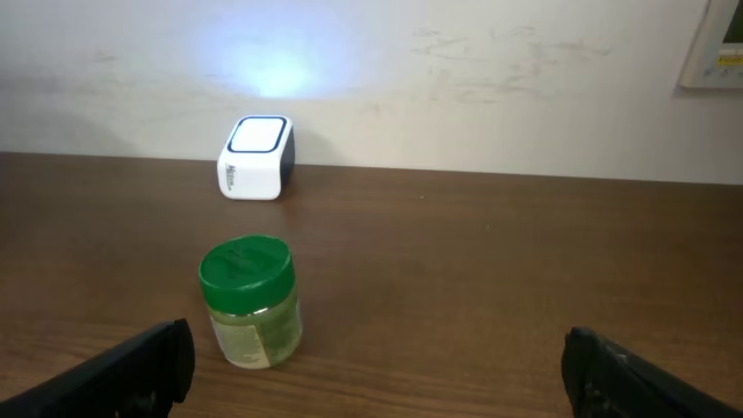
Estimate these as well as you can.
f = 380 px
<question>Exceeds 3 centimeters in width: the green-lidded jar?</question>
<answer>Yes</answer>
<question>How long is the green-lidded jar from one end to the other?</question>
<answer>10.0 centimeters</answer>
